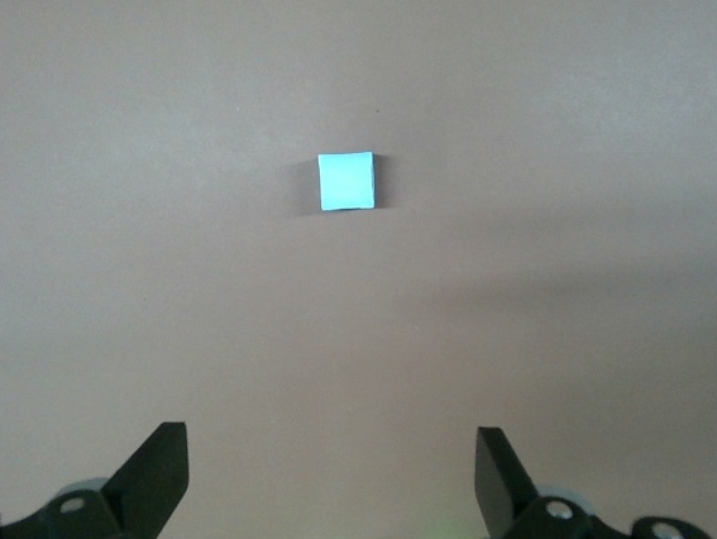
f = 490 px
* **the spot at pixel [564, 232] depth:** 23 in
* **distance camera to the blue block at pixel [344, 182]:** 21 in
